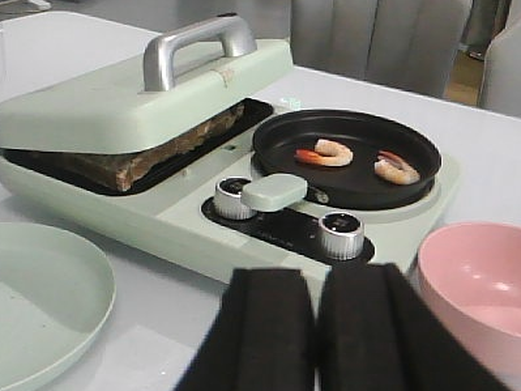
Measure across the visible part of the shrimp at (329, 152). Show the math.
Physical size ≈ 5.0 cm
Endpoints: (297, 149), (351, 155)
Apparent size = √((351 − 297)² + (155 − 149)²) = 54 px
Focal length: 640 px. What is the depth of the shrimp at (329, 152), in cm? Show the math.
Depth = focal length × physical size / apparent size = 640 × 5.0 / 54 = 59.3 cm
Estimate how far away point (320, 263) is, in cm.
42.7
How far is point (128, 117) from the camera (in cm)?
45.1
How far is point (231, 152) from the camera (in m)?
0.569
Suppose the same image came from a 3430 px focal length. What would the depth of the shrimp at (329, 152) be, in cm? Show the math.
Depth = focal length × physical size / apparent size = 3430 × 5.0 / 54 = 317.6 cm
